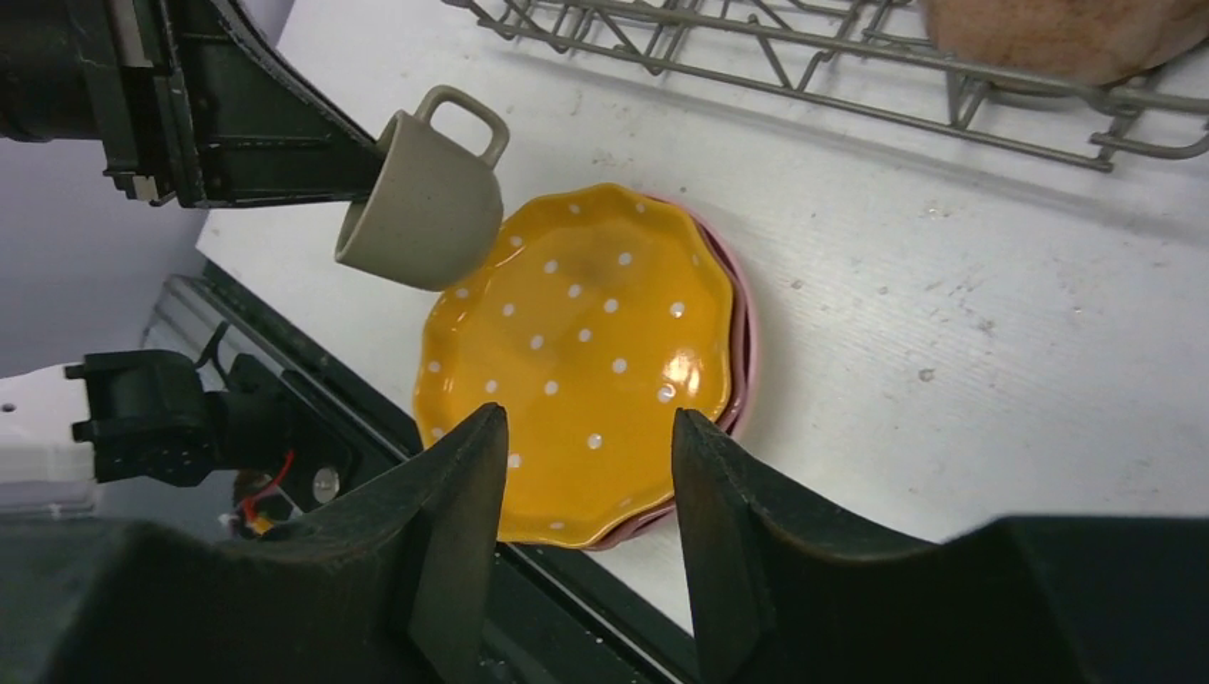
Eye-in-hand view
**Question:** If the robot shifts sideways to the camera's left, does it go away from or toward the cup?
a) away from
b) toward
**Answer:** b) toward

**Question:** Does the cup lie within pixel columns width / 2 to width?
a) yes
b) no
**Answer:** b) no

